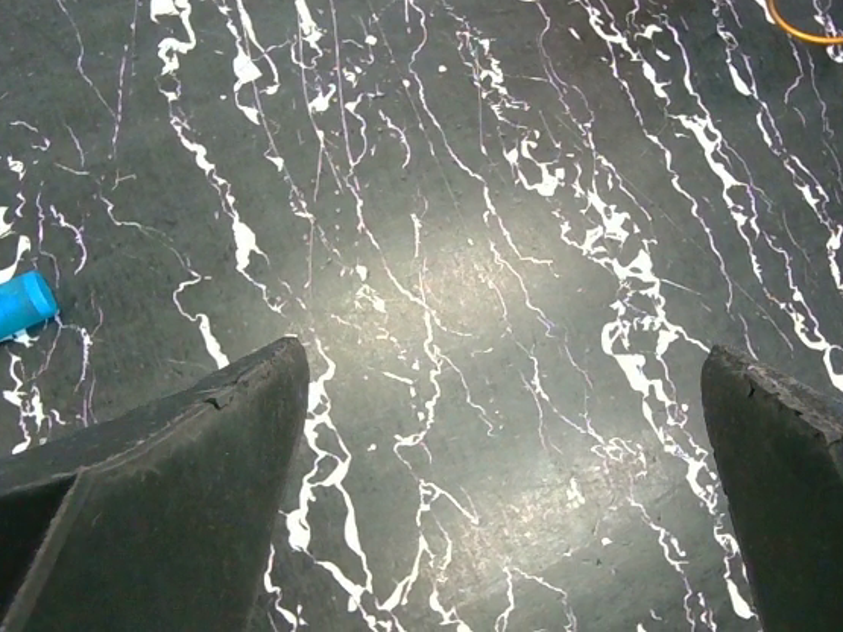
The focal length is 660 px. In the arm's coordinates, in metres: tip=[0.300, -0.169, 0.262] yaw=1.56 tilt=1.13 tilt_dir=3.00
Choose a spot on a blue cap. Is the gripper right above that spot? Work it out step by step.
Blue cap: pixel (12, 306)
Going straight down, the gripper lands at: (393, 401)
Error right in the picture ≈ -0.192 m
Error up in the picture ≈ 0.043 m
Picture right, in the arm's axes = (cos(yaw), sin(yaw)) = (cos(1.56), sin(1.56)) = (0.011, 1.000)
Picture up, in the arm's axes = (-sin(yaw), cos(yaw)) = (-1.000, 0.011)
Move = error right * picture right + error up * picture up = -0.192 * (0.011, 1.000) + 0.043 * (-1.000, 0.011) = (-0.045, -0.192) m
New position = tip + move = (0.300, -0.169) + (-0.045, -0.192) = (0.255, -0.361) m
Length of the move = sqrt((-0.045)^2 + (-0.192)^2) = 0.197 m
Lined up (within 0.02 m)? 0.197 >= 0.02, so no
